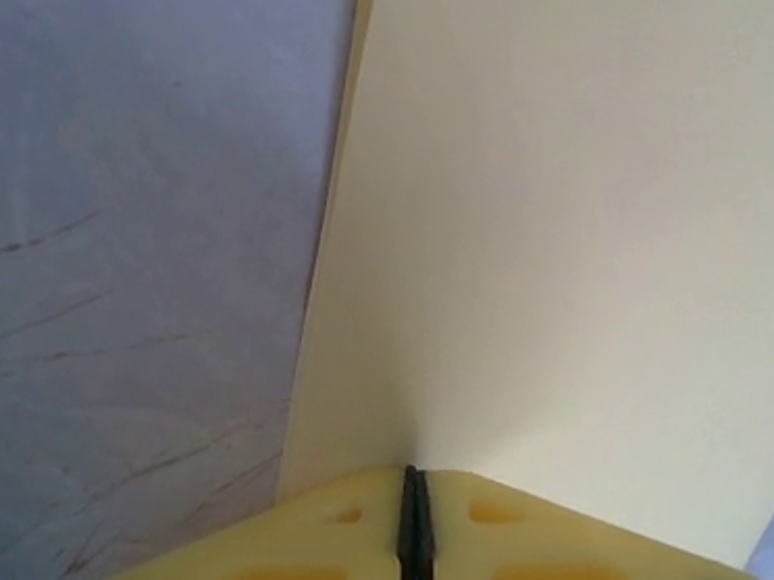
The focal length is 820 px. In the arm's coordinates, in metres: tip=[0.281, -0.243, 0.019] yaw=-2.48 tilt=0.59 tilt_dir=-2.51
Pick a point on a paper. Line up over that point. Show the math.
Paper: at (691, 117)
Spot straight below the gripper: (403, 497)
Gap right in the picture ≈ 0.041 m
Gap up in the picture ≈ 0.039 m
Picture right, in the arm's axes = (cos(yaw), sin(yaw)) = (cos(-2.48), sin(-2.48)) = (-0.789, -0.614)
Picture up, in the arm's axes = (-sin(yaw), cos(yaw)) = (0.614, -0.789)
Move = gap right × picture right + gap up × picture up = 0.041 × (-0.789, -0.614) + 0.039 × (0.614, -0.789) = (-0.008, -0.056) m
Goal = tip + move = (0.281, -0.243) + (-0.008, -0.056) = (0.273, -0.299) m
Length of the move = √((-0.008)² + (-0.056)²) = 0.057 m
Lined up already (within 0.02 m)? 0.057 ≥ 0.02, so no
